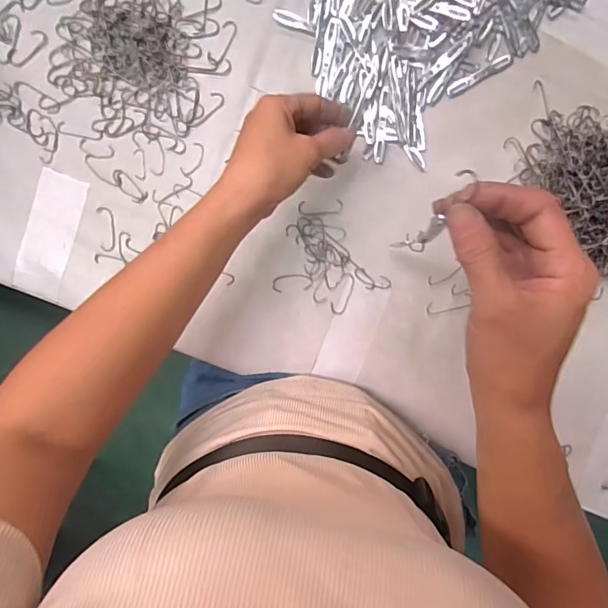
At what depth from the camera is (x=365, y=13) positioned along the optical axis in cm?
42.5

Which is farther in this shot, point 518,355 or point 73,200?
point 73,200

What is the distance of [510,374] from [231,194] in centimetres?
20.4

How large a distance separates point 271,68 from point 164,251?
0.242m

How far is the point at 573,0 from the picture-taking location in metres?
0.425

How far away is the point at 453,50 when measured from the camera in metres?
0.427

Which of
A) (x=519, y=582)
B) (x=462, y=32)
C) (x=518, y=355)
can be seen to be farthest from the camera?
(x=462, y=32)

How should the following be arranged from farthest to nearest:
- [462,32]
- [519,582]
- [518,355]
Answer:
[462,32] → [519,582] → [518,355]

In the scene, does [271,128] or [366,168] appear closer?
[271,128]

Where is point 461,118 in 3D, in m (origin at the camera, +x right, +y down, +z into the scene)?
(0.153, -0.178, 0.440)

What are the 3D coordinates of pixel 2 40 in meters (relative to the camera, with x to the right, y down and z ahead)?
(-0.275, -0.240, 0.444)

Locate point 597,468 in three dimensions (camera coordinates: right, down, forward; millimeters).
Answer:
(316, 178, 458)

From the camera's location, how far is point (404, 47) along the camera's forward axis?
0.427 m

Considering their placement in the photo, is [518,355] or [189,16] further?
[189,16]

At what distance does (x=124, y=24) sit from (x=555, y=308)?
0.444m

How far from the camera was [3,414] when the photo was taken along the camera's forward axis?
0.268m

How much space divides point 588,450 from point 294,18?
0.523 meters

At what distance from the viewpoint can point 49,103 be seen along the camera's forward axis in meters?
0.447

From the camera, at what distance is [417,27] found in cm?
42.3

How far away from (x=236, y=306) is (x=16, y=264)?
0.715 feet

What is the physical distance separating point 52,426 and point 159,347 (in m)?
0.077

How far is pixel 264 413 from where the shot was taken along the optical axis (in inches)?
14.71

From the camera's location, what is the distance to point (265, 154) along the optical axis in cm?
31.1
